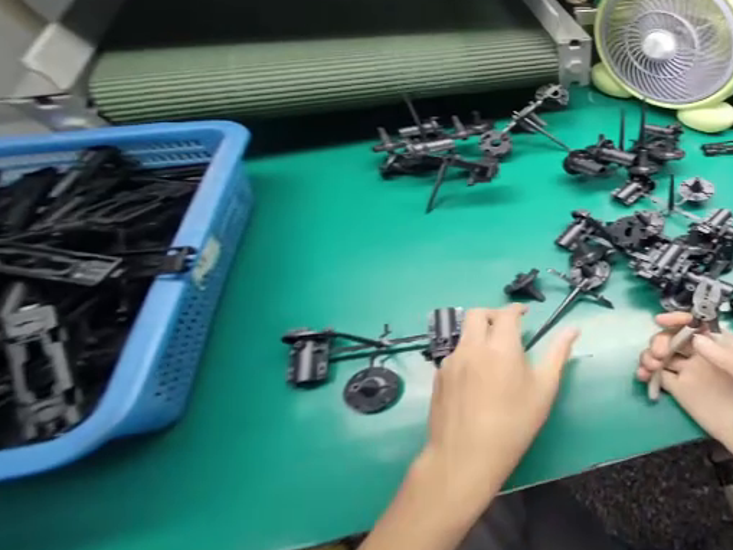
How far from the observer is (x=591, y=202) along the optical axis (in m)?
0.444

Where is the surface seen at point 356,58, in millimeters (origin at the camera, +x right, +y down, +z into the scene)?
(-22, -289, 499)

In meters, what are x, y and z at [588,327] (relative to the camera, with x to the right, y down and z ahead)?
(0.165, 0.064, 0.370)

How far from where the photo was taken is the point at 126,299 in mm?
429

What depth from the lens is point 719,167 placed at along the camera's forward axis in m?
0.426

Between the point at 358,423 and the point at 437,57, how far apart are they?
1.405ft

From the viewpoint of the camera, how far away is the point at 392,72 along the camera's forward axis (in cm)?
49.0

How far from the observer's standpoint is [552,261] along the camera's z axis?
417 mm

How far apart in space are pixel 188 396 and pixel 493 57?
45.5 cm

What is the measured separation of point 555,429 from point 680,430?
8.9 cm

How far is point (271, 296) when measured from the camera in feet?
1.601

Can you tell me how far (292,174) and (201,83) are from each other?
138 mm

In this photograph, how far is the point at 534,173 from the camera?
488 millimetres

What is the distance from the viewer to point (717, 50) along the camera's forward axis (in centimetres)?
34.9

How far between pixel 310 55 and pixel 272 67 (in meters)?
0.038

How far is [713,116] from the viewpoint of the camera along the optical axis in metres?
0.431

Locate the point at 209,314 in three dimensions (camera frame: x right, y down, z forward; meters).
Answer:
(-0.107, 0.034, 0.485)
